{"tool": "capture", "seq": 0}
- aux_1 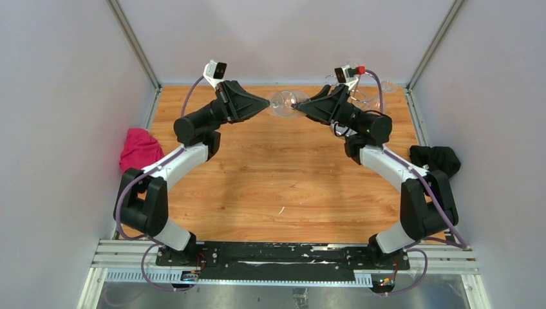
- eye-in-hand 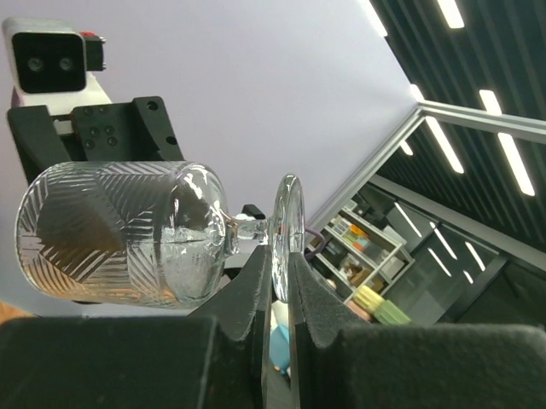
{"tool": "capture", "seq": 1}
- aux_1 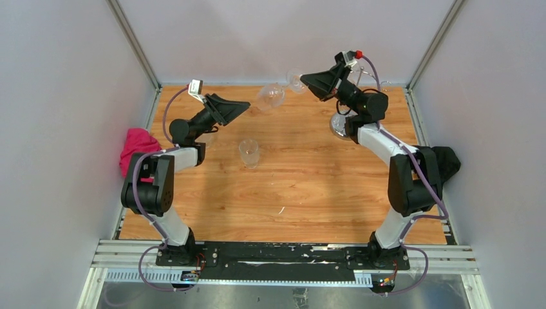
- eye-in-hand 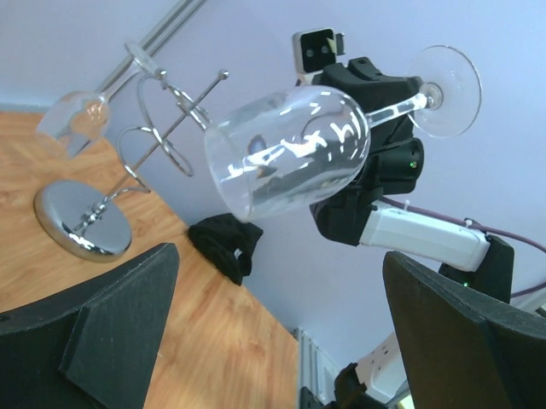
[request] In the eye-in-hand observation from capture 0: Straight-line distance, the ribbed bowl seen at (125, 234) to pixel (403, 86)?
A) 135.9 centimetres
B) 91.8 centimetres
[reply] B
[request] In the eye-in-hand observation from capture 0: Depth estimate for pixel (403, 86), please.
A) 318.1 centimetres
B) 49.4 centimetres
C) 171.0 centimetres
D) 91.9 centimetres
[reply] D
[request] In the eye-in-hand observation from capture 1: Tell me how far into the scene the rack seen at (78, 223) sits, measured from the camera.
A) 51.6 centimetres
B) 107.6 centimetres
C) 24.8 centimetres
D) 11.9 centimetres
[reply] A
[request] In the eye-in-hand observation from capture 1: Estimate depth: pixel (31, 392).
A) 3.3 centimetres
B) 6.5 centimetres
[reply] B
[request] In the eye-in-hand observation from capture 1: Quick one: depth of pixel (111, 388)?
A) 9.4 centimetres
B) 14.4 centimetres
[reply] A
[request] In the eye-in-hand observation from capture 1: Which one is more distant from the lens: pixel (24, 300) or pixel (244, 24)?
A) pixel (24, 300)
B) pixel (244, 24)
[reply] B
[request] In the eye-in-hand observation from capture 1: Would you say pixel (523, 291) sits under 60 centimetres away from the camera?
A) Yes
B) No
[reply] B
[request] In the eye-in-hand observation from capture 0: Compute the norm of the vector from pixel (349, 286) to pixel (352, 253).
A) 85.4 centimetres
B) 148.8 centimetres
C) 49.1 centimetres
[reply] C
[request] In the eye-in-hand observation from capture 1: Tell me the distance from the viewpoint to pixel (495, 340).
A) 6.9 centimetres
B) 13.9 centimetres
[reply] A
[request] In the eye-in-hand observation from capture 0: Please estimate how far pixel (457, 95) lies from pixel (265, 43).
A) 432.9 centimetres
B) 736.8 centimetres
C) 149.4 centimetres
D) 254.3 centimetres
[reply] D
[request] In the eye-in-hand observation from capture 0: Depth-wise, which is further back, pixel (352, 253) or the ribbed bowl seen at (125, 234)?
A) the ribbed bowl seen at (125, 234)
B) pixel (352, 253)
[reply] B
